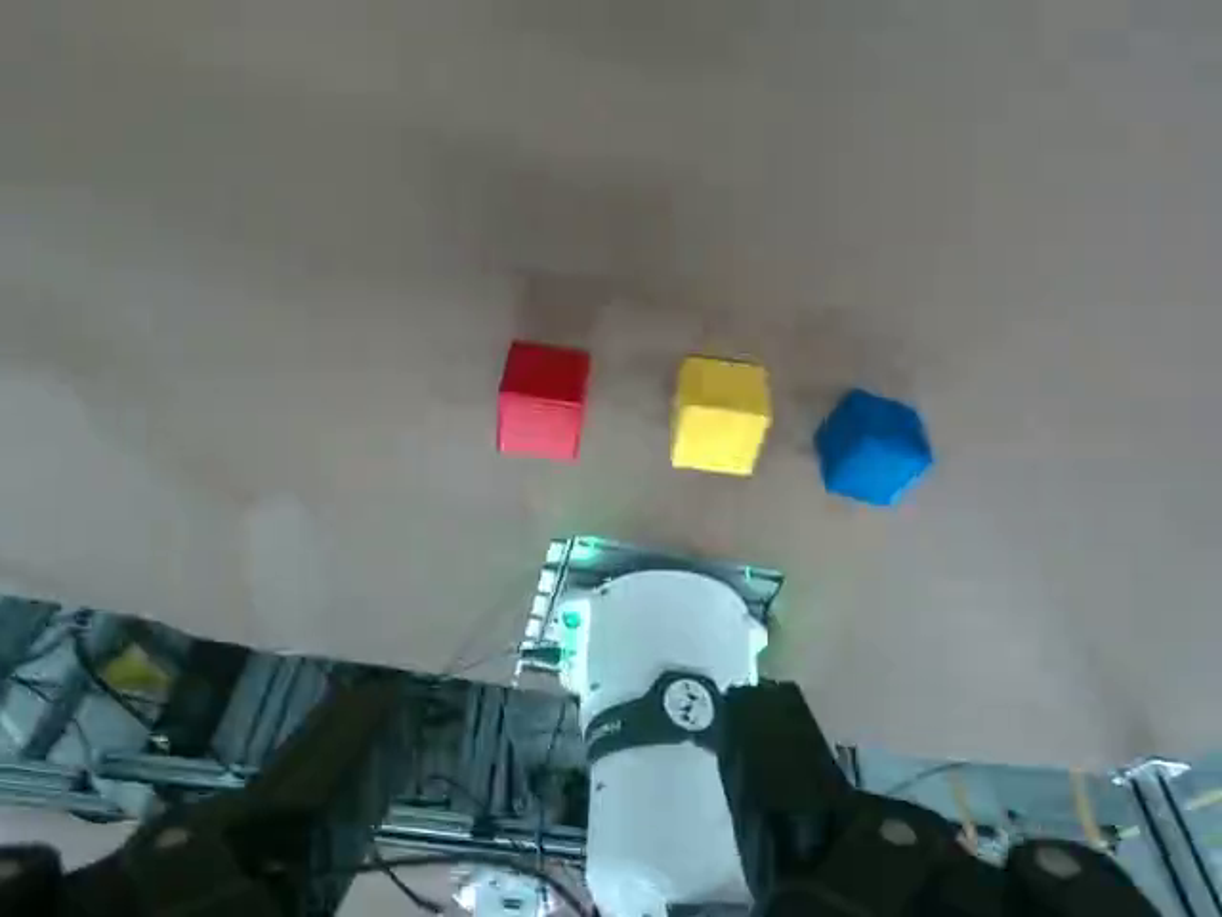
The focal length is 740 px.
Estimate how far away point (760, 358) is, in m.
0.443
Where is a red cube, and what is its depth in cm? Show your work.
Pixel: (545, 402)
Edge pixels: (534, 455), (549, 347)
Size in the image = sqrt((549 - 534)^2 + (455 - 347)^2) = 109 px
True size: about 6.5 cm
Depth = focal length * true size / size in the image = 740 * 6.5 / 109 = 44.1 cm
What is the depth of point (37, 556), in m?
0.628
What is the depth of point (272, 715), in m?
1.416
